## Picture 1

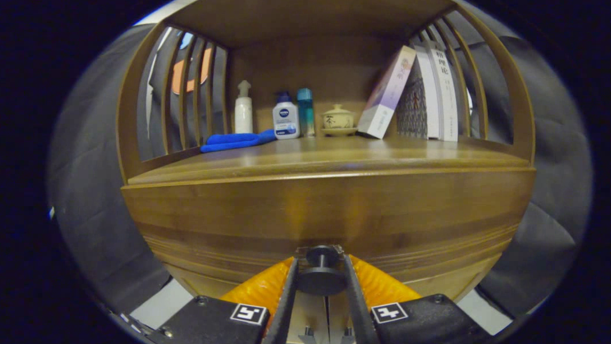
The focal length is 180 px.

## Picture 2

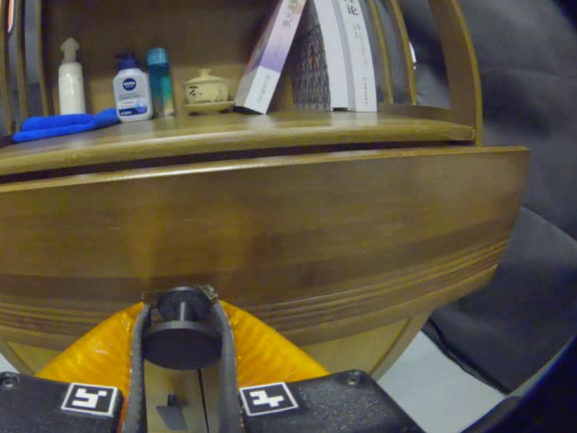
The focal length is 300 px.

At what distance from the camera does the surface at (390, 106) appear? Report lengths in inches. 14.0 inches, roughly.
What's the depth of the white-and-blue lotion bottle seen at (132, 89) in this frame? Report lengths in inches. 15.2 inches from the camera.
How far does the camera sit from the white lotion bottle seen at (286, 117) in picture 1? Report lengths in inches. Close to 16.7 inches.
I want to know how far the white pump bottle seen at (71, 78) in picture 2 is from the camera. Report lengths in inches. I'd say 13.2 inches.
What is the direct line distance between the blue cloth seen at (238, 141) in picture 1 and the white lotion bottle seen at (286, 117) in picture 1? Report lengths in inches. The distance is about 5.5 inches.
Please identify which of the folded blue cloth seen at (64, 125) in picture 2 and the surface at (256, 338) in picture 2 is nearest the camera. Should be the surface at (256, 338) in picture 2.
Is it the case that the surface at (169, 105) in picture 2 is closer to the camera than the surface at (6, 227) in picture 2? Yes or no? no
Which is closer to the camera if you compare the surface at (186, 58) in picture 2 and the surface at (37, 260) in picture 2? Closer: the surface at (37, 260) in picture 2
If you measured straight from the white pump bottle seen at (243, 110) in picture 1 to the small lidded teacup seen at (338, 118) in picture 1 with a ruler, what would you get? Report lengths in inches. Straight line: 9.4 inches.
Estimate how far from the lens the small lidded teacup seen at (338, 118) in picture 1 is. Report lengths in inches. Estimated at 14.8 inches.
